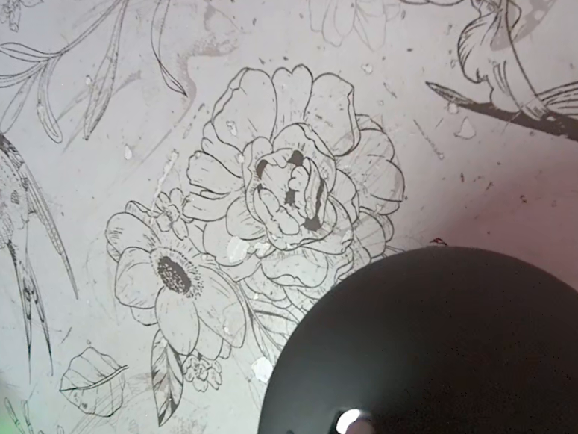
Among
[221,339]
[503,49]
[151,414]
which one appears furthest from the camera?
[151,414]

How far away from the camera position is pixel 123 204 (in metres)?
0.281

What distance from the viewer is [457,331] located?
114mm

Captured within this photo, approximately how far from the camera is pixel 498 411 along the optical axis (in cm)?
10.2

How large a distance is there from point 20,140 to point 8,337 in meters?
0.119

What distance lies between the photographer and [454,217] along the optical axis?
0.202 m

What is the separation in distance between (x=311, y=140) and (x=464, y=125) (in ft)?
0.218

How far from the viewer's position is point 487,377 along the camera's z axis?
10.6cm

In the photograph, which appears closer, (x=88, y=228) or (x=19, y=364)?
(x=88, y=228)

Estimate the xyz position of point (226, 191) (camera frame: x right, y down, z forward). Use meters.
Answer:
(-0.030, -0.012, 0.250)

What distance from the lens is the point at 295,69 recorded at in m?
0.228

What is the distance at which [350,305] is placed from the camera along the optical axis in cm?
13.3

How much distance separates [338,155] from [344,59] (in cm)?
3.8

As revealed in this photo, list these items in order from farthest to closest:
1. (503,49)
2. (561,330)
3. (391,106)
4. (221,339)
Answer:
(221,339)
(391,106)
(503,49)
(561,330)

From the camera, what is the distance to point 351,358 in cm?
12.1

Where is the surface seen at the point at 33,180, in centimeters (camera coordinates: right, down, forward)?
(-15.0, -2.0, 31.1)

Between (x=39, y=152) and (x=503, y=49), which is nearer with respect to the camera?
(x=503, y=49)

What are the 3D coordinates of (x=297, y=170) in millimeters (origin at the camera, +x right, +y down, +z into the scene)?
(5, -20, 232)

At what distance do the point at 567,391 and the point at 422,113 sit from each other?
0.412 feet

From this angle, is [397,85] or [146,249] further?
[146,249]

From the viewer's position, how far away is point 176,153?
0.261 meters

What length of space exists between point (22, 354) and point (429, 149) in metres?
0.282

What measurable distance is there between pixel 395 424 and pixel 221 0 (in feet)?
0.651
